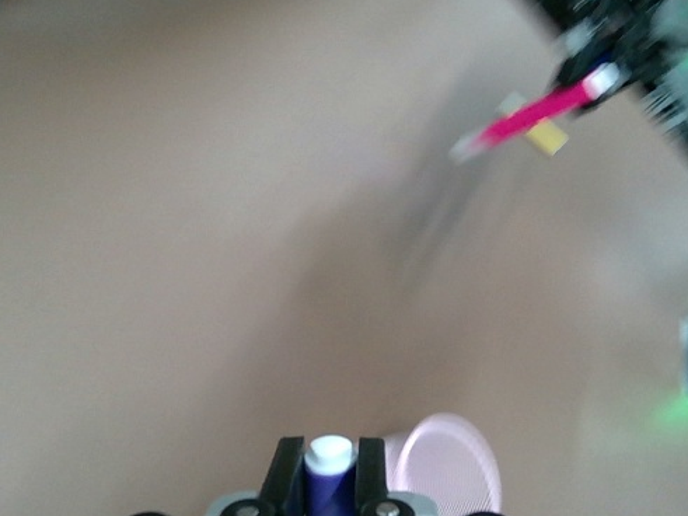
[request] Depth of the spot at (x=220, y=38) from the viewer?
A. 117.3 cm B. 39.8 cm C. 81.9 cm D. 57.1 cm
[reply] D.
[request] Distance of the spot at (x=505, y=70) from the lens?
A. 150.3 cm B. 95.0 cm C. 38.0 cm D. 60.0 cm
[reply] B.
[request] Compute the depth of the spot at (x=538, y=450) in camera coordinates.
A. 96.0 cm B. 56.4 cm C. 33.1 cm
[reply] B.
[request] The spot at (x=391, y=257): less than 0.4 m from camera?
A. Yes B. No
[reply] B.
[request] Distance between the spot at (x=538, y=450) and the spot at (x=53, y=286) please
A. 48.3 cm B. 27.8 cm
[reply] A.
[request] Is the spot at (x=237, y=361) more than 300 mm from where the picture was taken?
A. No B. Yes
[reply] B.
